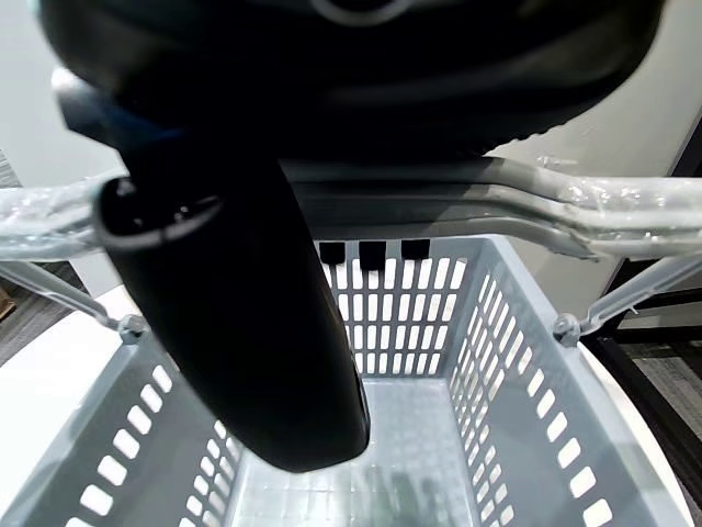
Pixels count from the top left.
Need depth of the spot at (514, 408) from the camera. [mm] about 224mm
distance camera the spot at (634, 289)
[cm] about 13.7cm
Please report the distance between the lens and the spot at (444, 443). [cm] about 34.6cm
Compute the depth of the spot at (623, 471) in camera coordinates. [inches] about 5.2in
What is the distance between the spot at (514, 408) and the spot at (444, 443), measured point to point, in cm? about 14.9cm
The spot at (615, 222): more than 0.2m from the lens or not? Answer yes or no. no
